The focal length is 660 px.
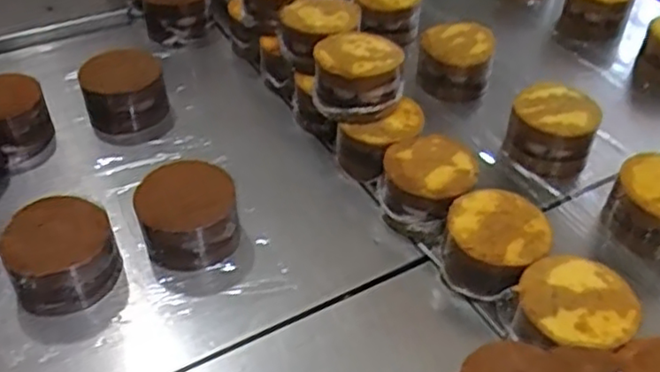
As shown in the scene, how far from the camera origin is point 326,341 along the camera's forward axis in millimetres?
590

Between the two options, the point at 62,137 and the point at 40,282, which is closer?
the point at 40,282

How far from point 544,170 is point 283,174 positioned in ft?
0.988

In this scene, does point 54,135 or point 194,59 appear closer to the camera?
point 54,135

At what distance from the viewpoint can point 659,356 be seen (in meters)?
0.381

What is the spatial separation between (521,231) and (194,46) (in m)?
0.560

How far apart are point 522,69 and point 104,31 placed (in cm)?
67.0

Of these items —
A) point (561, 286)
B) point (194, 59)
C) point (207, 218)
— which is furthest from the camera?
point (194, 59)

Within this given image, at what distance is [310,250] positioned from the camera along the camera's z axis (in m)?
0.671

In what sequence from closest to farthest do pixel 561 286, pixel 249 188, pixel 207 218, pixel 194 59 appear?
pixel 561 286, pixel 207 218, pixel 249 188, pixel 194 59

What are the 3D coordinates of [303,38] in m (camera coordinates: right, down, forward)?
(-0.031, -0.171, 0.763)

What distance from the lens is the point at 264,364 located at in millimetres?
573

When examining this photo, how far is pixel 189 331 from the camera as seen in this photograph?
1.938 feet

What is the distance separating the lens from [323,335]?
0.595 m

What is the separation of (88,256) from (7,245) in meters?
0.071

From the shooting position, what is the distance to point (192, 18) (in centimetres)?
93.4

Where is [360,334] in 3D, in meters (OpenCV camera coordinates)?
(0.028, 0.135, 0.598)

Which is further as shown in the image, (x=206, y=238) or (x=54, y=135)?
(x=54, y=135)

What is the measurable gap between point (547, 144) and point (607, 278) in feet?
0.683

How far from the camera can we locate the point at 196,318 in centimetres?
60.4

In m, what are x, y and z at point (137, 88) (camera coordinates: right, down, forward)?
(-0.231, -0.117, 0.787)

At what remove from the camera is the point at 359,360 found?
1.894 feet

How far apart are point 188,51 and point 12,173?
1.014 ft
